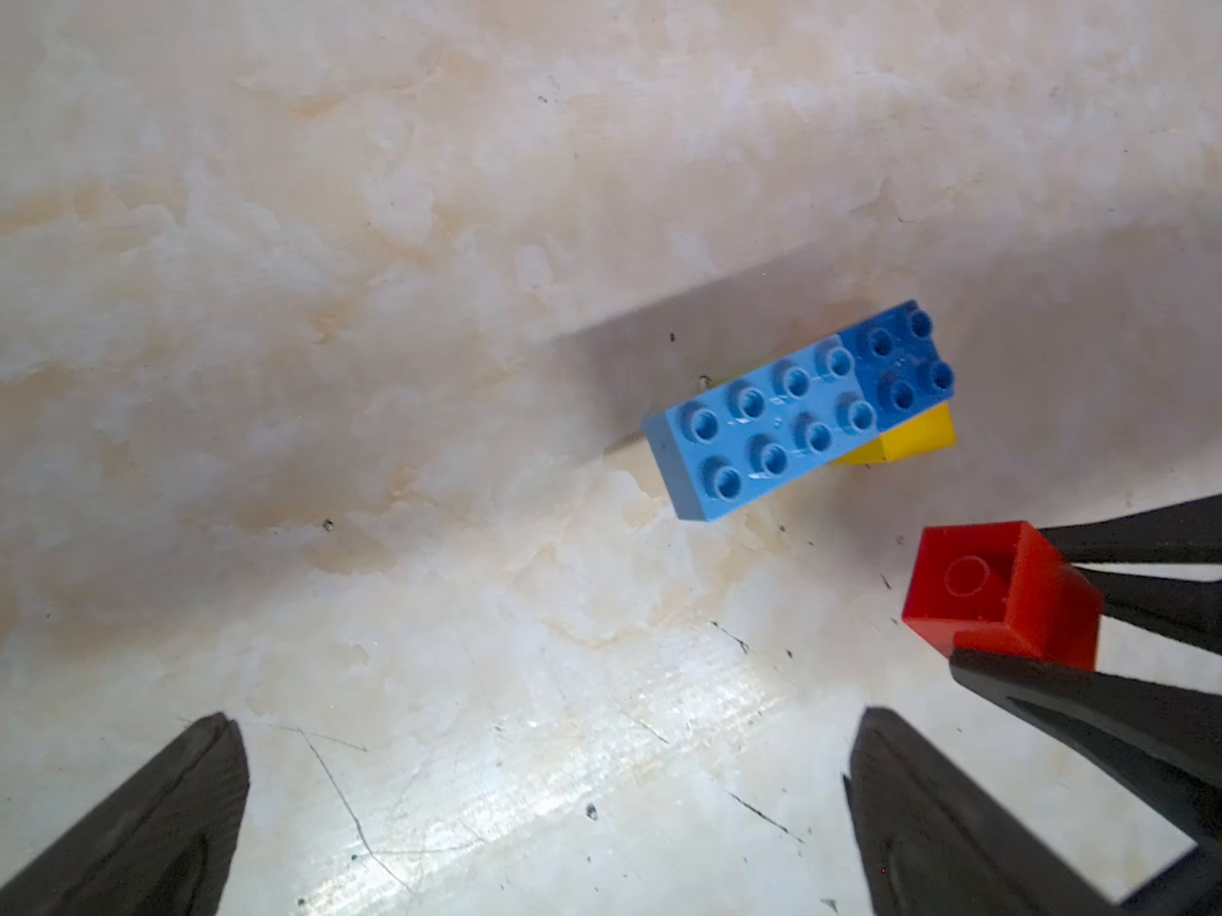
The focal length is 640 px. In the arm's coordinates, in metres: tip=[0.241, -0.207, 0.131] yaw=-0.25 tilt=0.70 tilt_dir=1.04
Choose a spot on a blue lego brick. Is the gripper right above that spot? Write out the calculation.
Blue lego brick: pixel (793, 414)
Going straight down, the gripper lands at: (452, 632)
Offset right in the image: about 0.093 m
Offset up in the image: about 0.062 m
Image right, in the arm's axes = (cos(yaw), sin(yaw)) = (cos(-0.25), sin(-0.25)) = (0.969, -0.247)
Image up, in the arm's axes = (-sin(yaw), cos(yaw)) = (0.247, 0.969)
Move = offset right * image right + offset up * image up = 0.093 * (0.969, -0.247) + 0.062 * (0.247, 0.969) = (0.105, 0.037) m
Target = tip + move = (0.241, -0.207) + (0.105, 0.037) = (0.346, -0.170) m
Distance to move = sqrt(0.105^2 + 0.037^2) = 0.111 m
Lined up (within 0.02 m)? 0.111 >= 0.02, so no
